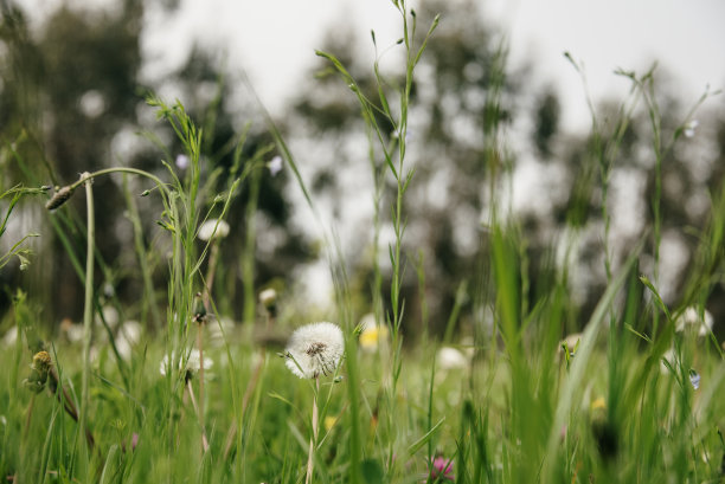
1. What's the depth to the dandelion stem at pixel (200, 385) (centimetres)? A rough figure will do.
49 cm
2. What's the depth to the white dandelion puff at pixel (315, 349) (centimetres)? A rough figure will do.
52 cm
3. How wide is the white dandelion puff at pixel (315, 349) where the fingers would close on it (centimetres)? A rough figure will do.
4 cm
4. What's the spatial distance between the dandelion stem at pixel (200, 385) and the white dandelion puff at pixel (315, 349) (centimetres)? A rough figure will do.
8 cm
